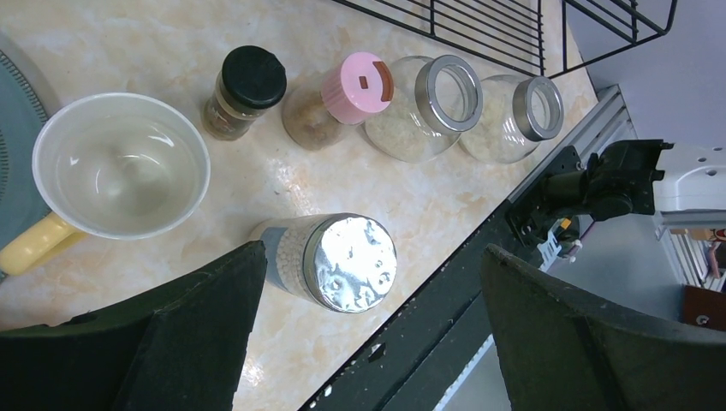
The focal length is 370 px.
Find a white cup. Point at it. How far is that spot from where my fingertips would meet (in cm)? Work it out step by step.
Where the fingertips would meet: at (369, 253), depth ≈ 14.9 cm
White cup: at (120, 167), depth ≈ 27.9 cm
Forward = object depth − fingertip depth = 27.9 − 14.9 = 13.0 cm
Right of the fingertips ≈ -18.9 cm
Down from the fingertips ≈ -4.8 cm
Distance = √(forward² + right² + down²) = √(13.0² + (-18.9)² + (-4.8)²) = 23.4 cm
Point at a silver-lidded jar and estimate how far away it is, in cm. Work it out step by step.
Position in the image: (347, 261)
Opposite edges: (322, 215), (327, 308)
Size in pixels = √((327 − 322)² + (308 − 215)²) = 93 px
Real size ≈ 5.3 cm
Distance from the camera = focal length × real size / size in pixels = 370 × 5.3 / 93 = 21.1 cm
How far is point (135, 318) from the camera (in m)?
0.075
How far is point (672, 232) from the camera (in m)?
0.773
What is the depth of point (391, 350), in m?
0.397
